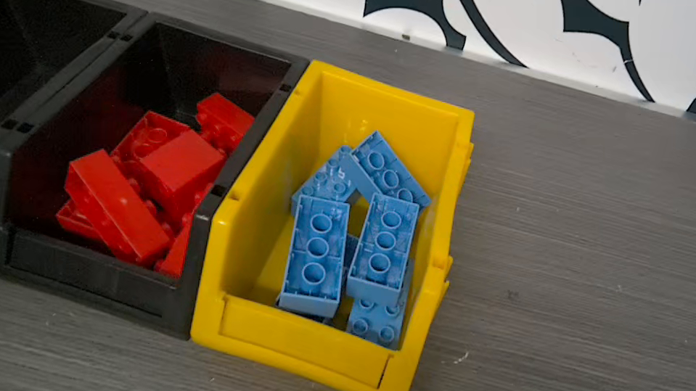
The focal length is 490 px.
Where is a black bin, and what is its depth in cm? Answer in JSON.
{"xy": [176, 63], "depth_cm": 36.2}
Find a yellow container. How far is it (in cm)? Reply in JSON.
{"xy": [341, 105], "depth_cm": 34.7}
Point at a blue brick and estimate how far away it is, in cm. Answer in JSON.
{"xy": [312, 284], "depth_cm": 27.2}
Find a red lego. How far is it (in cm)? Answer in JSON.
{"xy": [225, 123], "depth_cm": 35.5}
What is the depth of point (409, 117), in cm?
34.1
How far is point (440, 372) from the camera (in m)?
0.304
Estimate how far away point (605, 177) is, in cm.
44.4
